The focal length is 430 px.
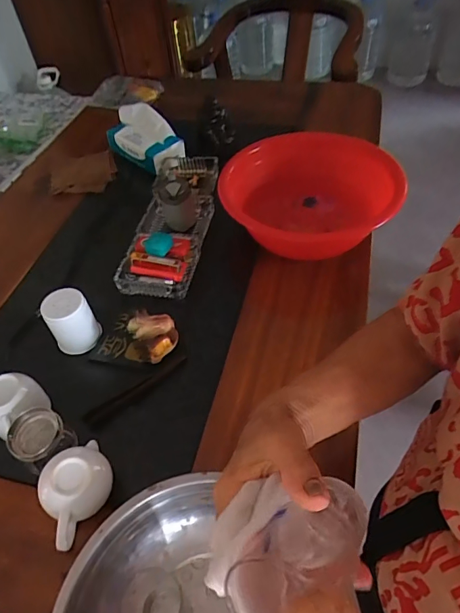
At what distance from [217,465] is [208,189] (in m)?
0.532

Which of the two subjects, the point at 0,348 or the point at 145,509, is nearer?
the point at 145,509

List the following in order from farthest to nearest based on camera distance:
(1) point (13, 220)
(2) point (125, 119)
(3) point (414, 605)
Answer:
1. (2) point (125, 119)
2. (1) point (13, 220)
3. (3) point (414, 605)

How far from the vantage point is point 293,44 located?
1.683 meters

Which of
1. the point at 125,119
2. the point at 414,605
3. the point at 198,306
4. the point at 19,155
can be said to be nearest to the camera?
the point at 414,605

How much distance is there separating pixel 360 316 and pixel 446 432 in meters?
0.366

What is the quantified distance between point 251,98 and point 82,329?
75.1 cm

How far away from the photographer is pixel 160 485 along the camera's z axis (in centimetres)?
44.4

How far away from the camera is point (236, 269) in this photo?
0.735 m

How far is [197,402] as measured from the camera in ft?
1.938

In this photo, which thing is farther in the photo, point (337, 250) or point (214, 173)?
point (214, 173)

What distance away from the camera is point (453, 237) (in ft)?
1.056

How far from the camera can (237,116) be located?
99.5 centimetres

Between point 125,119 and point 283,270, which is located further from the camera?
point 125,119

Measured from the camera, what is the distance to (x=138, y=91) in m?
1.083

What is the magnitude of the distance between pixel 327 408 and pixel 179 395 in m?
0.296

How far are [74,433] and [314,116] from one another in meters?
0.911

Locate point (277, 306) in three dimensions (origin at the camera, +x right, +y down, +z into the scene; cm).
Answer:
(7.4, 0.1, 68.8)

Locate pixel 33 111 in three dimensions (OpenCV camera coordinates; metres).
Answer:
(-0.685, -0.680, 1.513)

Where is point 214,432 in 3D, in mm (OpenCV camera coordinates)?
(-19, 160, 550)

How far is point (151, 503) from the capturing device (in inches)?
17.38

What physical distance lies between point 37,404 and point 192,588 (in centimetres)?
28.5

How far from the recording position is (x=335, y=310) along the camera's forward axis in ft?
2.217
